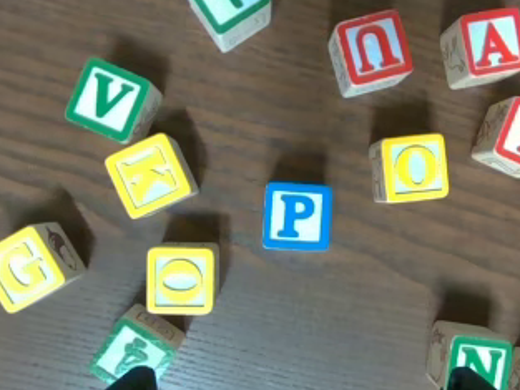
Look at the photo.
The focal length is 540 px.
The physical width of the yellow-topped end cube seen at (183, 264) comes out to 30 mm.
